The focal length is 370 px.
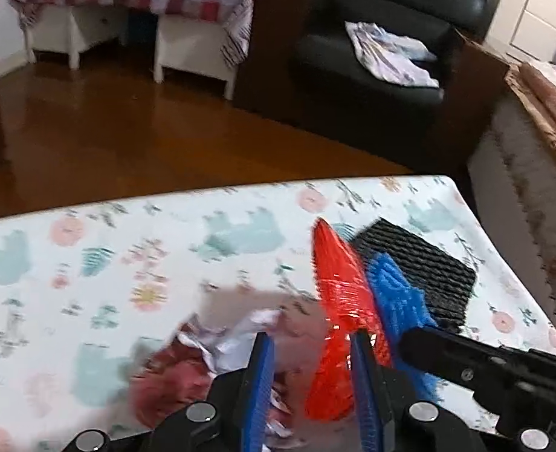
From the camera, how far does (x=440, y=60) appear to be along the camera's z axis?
51.05 inches

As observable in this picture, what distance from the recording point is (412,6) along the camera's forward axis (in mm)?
1375

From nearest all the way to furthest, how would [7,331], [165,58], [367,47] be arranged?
[7,331] → [367,47] → [165,58]

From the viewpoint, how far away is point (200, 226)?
25.4 centimetres

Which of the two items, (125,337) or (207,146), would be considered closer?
(125,337)

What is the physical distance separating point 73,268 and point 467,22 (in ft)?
5.813

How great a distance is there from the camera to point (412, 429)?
70 millimetres

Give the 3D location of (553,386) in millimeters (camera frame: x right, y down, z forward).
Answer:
(93, 54, 92)

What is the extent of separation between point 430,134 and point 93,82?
1429 millimetres

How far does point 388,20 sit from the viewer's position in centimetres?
137.9

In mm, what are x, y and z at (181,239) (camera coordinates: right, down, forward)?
(-65, 8, 244)

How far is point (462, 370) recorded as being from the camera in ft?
0.421

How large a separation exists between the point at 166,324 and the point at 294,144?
3.863ft

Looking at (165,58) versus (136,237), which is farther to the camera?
(165,58)

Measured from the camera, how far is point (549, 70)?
1.009 meters

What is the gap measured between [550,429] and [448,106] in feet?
4.117

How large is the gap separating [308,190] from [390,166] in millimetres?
1120

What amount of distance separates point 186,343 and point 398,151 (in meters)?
1.264

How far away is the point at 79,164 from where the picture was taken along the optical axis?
103.7 cm

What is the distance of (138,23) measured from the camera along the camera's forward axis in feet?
5.765

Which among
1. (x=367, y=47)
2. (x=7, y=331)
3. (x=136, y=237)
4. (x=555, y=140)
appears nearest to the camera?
(x=7, y=331)

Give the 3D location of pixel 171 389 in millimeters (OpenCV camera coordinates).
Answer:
(-49, 72, 151)

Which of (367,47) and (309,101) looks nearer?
(367,47)
